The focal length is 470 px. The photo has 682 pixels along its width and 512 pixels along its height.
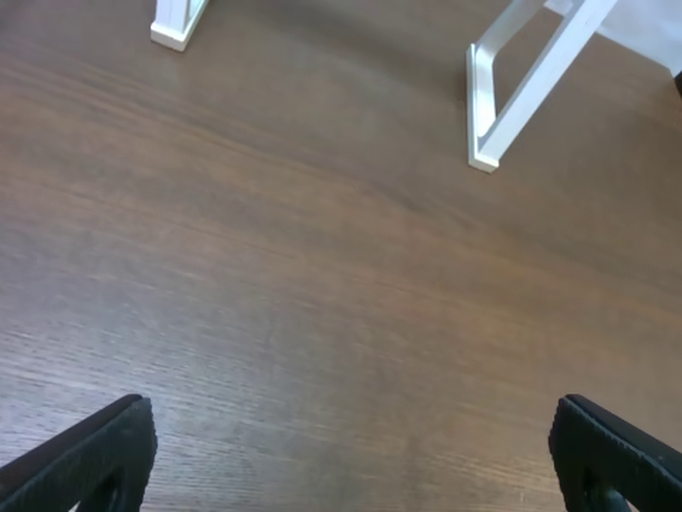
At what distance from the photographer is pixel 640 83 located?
639mm

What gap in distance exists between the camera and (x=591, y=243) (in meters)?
0.44

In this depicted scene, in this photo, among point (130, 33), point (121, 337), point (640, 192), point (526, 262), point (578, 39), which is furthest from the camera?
point (640, 192)

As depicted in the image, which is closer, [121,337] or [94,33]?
[121,337]

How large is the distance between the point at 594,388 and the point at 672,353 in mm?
115

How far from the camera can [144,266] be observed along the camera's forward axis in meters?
0.28

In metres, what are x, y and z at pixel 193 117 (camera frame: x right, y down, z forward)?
(-0.108, -0.102, 0.344)

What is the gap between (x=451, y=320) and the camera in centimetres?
34.3

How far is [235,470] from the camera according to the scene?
0.817 feet

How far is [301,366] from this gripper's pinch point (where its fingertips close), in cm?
19.4

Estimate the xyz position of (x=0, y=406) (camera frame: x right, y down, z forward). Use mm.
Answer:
(-165, 73, 227)

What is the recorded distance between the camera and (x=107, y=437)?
3.19 inches

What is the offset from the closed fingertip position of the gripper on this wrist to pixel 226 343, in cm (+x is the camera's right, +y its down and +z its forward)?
(-7.1, 2.1, 17.9)

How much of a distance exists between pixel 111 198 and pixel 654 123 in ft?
2.13

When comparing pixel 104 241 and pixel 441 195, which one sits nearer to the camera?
pixel 104 241

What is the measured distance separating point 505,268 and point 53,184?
33.2 cm

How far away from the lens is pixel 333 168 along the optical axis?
37.0cm

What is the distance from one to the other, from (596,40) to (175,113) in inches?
23.78

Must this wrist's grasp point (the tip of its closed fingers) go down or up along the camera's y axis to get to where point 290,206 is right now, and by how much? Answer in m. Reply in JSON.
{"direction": "up", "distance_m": 0.067}

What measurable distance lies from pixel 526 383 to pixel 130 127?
1.103 feet

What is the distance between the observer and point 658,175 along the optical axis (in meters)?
0.54

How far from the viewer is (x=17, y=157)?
28.5 centimetres

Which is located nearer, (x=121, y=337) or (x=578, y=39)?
(x=121, y=337)

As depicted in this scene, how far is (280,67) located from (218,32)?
0.191ft

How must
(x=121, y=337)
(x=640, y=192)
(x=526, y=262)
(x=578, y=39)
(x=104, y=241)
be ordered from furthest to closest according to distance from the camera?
1. (x=640, y=192)
2. (x=526, y=262)
3. (x=578, y=39)
4. (x=104, y=241)
5. (x=121, y=337)

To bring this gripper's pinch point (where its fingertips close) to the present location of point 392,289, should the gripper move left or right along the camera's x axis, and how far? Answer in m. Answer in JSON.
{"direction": "right", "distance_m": 0.035}

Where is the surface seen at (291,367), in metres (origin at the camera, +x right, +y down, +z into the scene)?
(-0.030, 0.068, 0.285)
